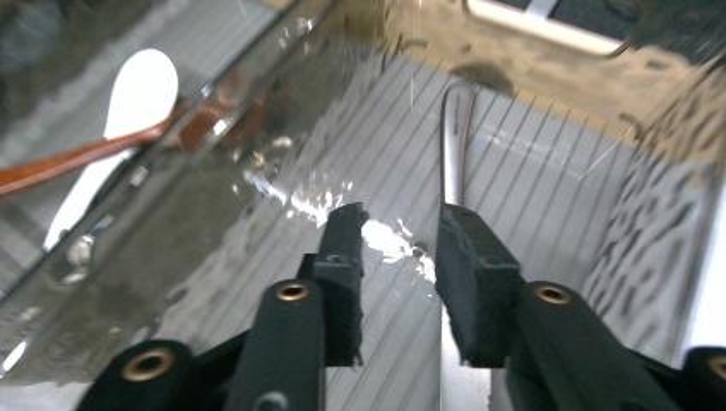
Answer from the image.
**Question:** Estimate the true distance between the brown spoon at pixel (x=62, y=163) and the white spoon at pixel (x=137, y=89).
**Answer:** 0.058 meters

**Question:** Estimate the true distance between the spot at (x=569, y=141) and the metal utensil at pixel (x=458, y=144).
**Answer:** 0.061 meters

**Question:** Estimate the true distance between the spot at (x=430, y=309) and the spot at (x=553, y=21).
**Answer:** 0.155 meters

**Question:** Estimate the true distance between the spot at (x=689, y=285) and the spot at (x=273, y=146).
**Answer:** 0.162 meters

